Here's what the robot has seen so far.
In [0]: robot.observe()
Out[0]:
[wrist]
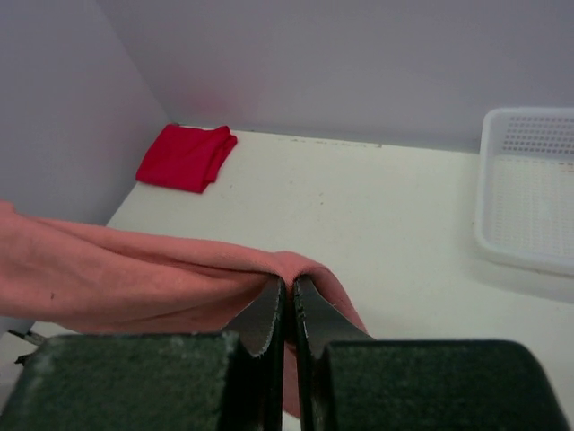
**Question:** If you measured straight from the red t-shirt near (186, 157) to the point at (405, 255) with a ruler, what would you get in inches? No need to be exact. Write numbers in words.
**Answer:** Twenty-six inches.

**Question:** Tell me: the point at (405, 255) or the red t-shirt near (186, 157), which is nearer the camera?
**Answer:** The point at (405, 255).

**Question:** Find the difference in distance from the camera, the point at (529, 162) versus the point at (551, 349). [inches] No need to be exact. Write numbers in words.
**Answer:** Eight inches.

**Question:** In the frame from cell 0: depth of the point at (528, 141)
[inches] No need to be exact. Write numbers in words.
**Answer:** Twenty-nine inches.

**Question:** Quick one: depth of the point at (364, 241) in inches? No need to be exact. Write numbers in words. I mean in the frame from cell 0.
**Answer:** Twenty-nine inches.

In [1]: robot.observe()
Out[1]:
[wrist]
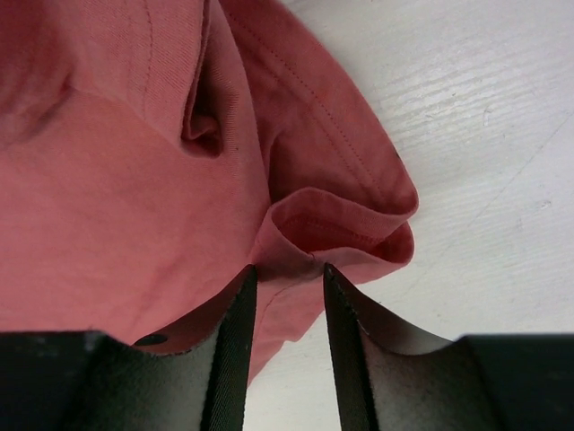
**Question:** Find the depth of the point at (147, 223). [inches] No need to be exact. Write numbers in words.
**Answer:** Seven inches.

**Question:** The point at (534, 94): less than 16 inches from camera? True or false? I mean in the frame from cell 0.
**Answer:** False.

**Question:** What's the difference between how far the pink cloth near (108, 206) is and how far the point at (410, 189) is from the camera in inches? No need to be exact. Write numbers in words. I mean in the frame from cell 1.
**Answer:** One inch.

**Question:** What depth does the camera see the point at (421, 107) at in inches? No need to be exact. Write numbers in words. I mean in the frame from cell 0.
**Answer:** Thirty-one inches.

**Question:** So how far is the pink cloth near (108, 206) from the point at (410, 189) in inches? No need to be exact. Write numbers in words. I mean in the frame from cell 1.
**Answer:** Six inches.

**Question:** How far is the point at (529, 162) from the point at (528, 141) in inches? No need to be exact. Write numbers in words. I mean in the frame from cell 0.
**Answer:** Two inches.

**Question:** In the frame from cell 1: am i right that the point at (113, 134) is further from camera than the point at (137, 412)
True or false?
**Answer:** True.

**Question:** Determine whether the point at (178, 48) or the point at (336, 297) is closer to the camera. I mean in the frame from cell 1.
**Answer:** The point at (178, 48).

